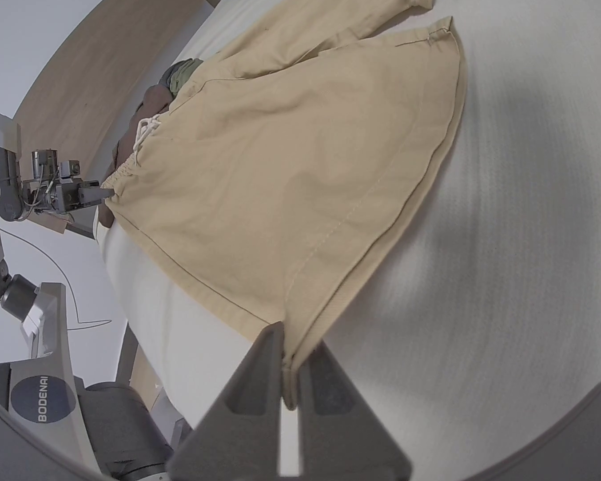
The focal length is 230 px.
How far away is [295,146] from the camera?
0.514 ft

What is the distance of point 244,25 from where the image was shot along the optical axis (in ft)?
1.26

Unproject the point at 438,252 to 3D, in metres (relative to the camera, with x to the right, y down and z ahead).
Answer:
(0.066, 0.007, 0.103)

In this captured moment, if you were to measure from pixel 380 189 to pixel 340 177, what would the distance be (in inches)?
1.08

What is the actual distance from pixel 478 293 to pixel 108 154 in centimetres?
113.1

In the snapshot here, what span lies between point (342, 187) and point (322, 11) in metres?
0.23

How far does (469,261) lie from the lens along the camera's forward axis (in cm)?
9.4

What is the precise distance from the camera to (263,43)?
0.21 m

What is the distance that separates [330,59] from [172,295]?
0.886 ft

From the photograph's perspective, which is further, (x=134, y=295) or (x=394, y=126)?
(x=134, y=295)

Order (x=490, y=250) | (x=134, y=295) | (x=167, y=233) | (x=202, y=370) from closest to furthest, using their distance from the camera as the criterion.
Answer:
1. (x=490, y=250)
2. (x=202, y=370)
3. (x=167, y=233)
4. (x=134, y=295)

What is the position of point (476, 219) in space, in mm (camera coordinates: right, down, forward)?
(84, -7, 95)

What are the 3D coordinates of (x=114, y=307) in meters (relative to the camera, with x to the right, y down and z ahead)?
(-0.899, 0.360, 0.924)

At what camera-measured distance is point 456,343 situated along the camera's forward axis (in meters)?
0.09

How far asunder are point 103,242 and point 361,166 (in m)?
0.72

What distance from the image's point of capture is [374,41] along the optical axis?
0.14 meters

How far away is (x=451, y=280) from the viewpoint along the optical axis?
9.7cm

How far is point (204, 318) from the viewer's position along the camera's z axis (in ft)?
0.61

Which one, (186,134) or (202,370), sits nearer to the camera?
(202,370)

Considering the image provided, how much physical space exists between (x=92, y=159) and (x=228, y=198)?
3.102 ft

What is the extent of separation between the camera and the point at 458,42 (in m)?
0.10

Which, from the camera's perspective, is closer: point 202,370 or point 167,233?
point 202,370

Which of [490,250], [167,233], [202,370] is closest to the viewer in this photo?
[490,250]
